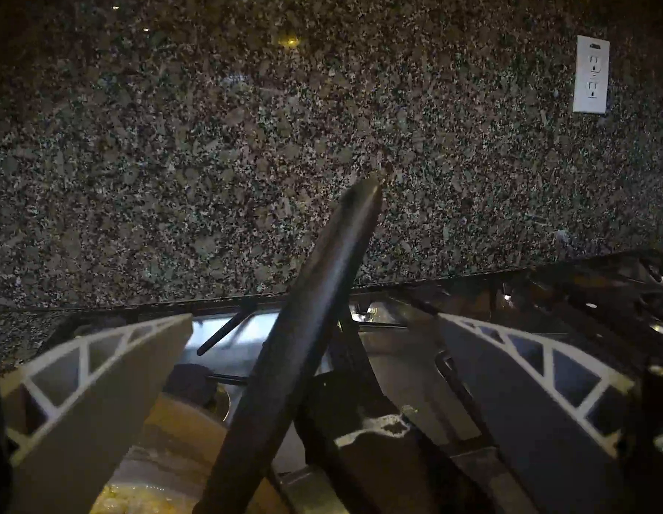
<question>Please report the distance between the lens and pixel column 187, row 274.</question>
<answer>47 cm</answer>
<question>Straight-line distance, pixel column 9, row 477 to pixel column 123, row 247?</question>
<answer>45 cm</answer>
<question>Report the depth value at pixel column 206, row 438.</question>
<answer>14 cm</answer>
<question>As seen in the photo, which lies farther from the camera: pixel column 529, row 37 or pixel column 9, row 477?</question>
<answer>Pixel column 529, row 37</answer>
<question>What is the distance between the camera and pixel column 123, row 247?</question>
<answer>44 cm</answer>
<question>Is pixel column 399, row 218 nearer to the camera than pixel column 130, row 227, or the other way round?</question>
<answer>Pixel column 130, row 227</answer>
